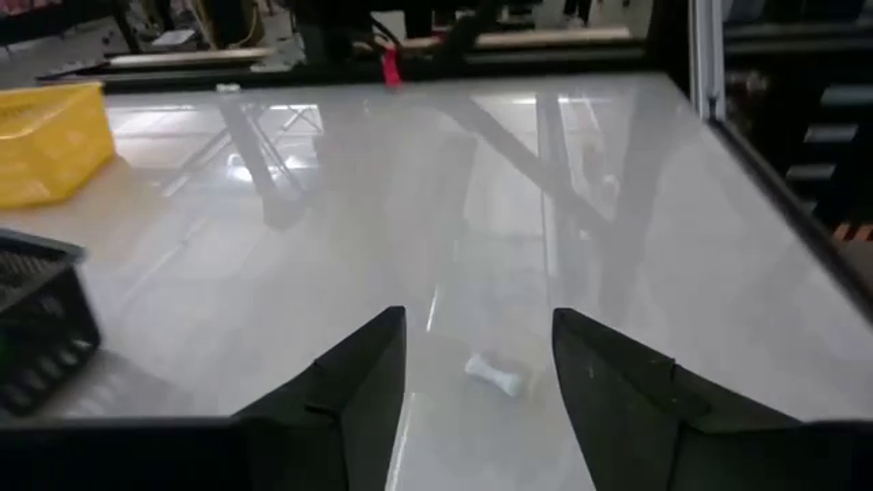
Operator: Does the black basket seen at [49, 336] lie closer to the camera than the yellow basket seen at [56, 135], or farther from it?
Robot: Closer
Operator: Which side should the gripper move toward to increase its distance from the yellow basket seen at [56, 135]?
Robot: Right
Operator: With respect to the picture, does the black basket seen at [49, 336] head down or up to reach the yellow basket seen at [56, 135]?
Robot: Up
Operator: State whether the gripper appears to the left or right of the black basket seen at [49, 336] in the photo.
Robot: Right
